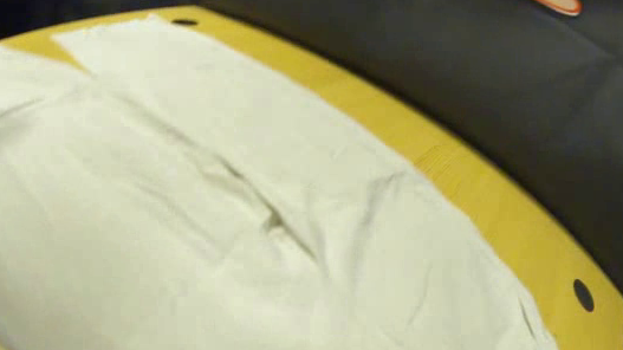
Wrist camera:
Guess how far point (410, 241) is from the lens.
[A] 13.7 inches
[B] 7.4 inches
A
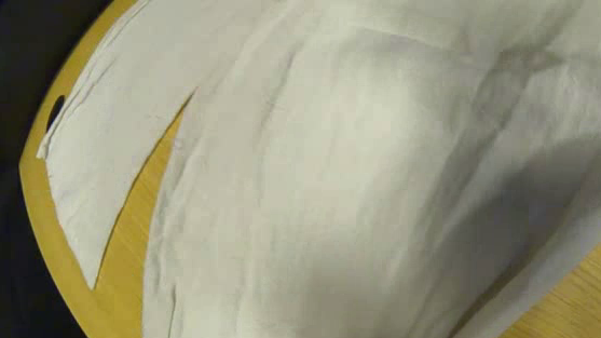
Guess how far point (154, 253) is from the lens.
[A] 13.6 inches
[B] 8.4 inches
[C] 5.2 inches
B
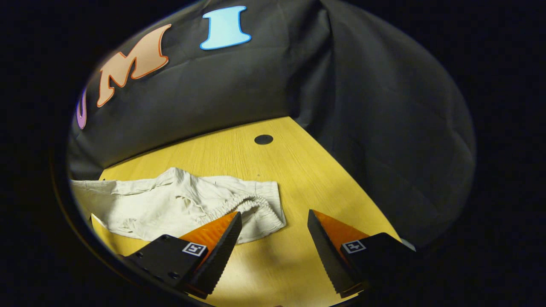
Guess how far point (267, 209) is from the lens.
[A] 3.8 inches
[B] 7.0 inches
[C] 24.2 inches
[D] 13.0 inches
B
